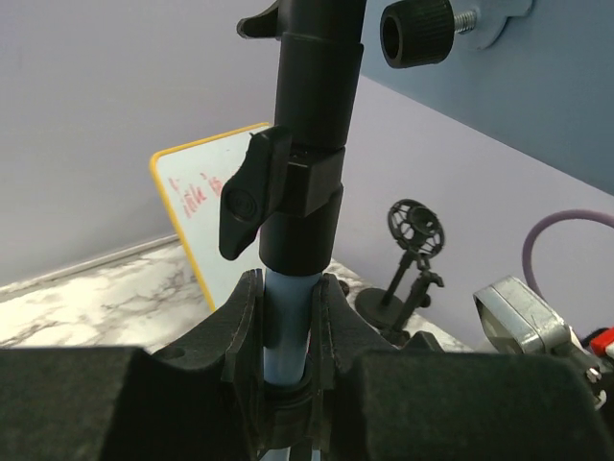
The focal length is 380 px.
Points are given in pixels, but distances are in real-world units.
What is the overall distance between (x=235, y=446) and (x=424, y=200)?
2.393 feet

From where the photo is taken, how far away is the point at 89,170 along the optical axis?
564mm

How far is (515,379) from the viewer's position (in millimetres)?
34

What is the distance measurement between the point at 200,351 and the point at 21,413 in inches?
1.77

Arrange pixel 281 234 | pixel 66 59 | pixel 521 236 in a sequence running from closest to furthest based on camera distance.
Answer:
pixel 281 234, pixel 66 59, pixel 521 236

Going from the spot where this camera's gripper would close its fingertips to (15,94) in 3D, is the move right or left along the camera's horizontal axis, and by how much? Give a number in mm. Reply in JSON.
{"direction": "left", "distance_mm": 342}

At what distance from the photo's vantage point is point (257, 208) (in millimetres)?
88

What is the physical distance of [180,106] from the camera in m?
0.633

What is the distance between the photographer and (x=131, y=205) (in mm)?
659

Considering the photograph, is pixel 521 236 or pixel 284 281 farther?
pixel 521 236

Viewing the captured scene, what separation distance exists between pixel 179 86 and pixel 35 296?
388 mm

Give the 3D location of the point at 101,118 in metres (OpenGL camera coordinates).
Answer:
(-0.300, 0.167, -0.535)

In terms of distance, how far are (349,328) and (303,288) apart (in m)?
0.032

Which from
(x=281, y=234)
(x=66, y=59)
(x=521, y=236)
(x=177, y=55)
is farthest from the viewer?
(x=521, y=236)

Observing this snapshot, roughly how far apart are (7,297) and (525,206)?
0.826 metres

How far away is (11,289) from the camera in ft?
1.796

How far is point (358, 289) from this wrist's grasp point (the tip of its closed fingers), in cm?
66.1

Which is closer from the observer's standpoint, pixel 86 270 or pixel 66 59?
pixel 66 59

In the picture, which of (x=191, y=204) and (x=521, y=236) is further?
(x=521, y=236)

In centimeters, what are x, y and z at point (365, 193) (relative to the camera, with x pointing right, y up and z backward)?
(11.9, 9.0, -81.7)

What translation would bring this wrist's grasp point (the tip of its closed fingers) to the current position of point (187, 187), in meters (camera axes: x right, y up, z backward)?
(-0.169, 0.087, -0.388)

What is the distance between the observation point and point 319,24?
8.9 centimetres

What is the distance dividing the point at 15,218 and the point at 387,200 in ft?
2.084

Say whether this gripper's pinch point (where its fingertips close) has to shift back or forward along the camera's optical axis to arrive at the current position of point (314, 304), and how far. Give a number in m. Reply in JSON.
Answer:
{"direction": "back", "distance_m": 0.039}

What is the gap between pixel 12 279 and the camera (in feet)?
1.832

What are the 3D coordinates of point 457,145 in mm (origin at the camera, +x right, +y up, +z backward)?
(268, 164, -684)

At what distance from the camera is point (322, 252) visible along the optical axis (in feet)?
0.382
